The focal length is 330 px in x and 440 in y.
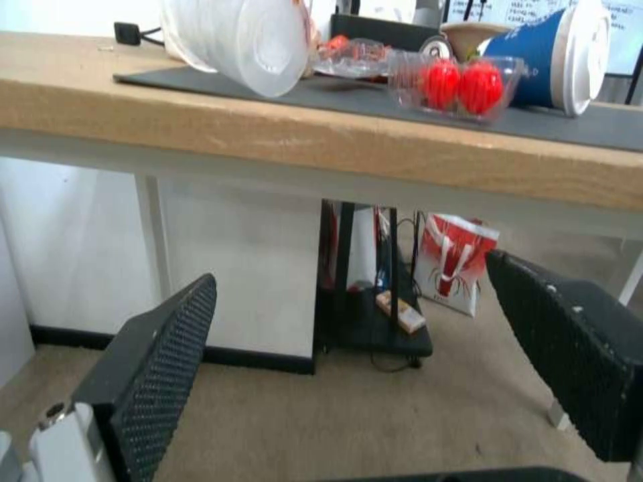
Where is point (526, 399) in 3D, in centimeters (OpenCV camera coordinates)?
(69.3, 38.3, 108.5)

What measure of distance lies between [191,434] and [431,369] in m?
0.793

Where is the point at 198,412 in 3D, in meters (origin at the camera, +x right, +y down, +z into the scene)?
(-0.346, 0.354, 0.927)

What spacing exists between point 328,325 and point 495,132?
97.1 centimetres

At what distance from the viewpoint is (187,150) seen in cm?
19.5

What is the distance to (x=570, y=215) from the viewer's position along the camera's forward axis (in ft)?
0.680

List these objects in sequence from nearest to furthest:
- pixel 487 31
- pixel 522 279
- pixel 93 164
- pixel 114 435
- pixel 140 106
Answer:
pixel 114 435, pixel 522 279, pixel 140 106, pixel 93 164, pixel 487 31

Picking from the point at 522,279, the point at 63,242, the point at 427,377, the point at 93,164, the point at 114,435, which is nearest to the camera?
the point at 114,435

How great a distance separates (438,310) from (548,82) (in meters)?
1.187

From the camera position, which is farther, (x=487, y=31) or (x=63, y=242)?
(x=63, y=242)

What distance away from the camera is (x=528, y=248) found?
205.3cm

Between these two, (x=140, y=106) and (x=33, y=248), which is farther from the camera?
(x=33, y=248)

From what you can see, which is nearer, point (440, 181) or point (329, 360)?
point (440, 181)

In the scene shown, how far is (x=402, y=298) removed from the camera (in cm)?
130.3

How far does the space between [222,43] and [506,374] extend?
4.224ft

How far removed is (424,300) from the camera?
1471 millimetres

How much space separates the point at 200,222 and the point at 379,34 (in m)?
0.590

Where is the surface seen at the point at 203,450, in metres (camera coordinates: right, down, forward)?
(-0.304, 0.397, 0.847)

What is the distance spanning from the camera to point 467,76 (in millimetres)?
230

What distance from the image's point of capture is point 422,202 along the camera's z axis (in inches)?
8.28

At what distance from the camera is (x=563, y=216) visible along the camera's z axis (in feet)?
0.683

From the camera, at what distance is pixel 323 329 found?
1131 mm

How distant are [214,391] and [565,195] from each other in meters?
0.985
